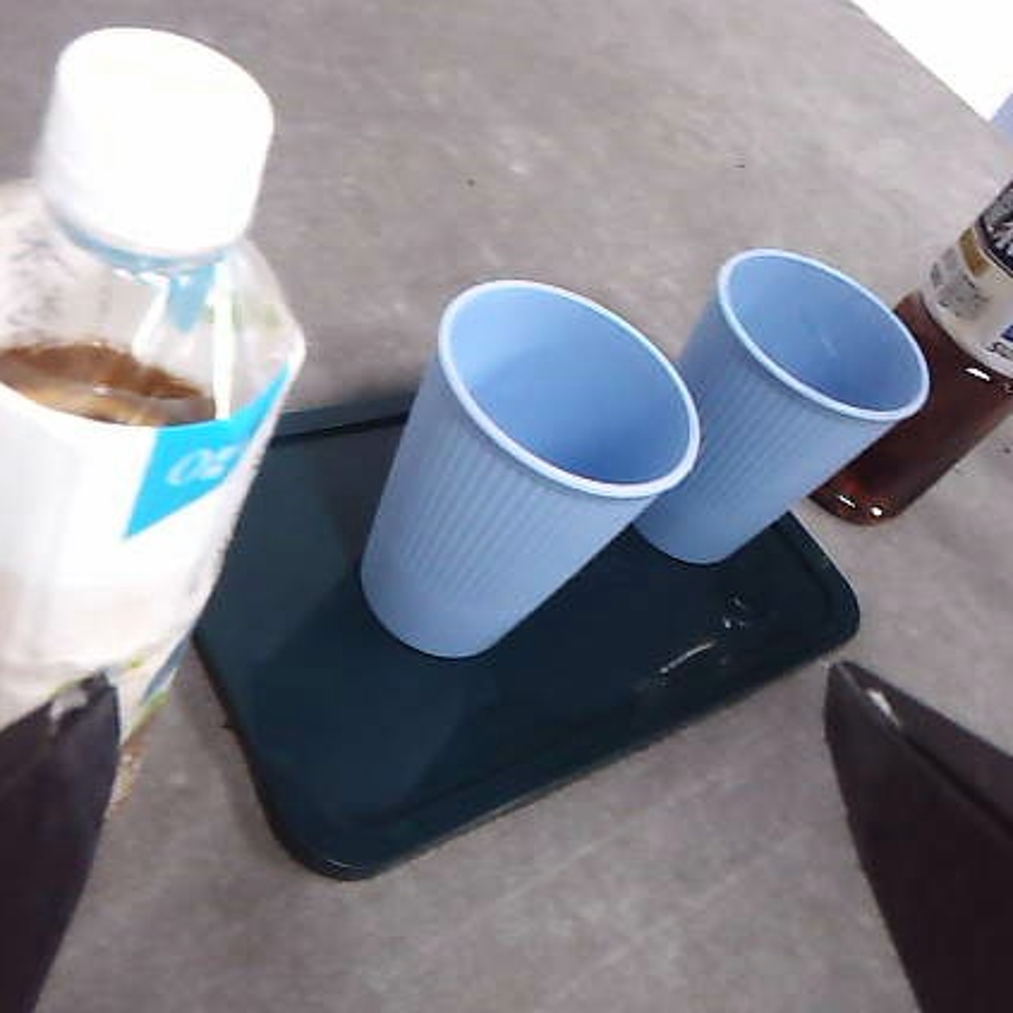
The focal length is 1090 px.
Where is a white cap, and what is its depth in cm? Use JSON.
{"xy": [156, 125], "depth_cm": 14.9}
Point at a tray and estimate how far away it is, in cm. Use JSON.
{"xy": [386, 748], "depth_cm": 33.7}
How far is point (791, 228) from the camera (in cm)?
68.0
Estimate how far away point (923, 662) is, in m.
0.463
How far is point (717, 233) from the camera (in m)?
0.642
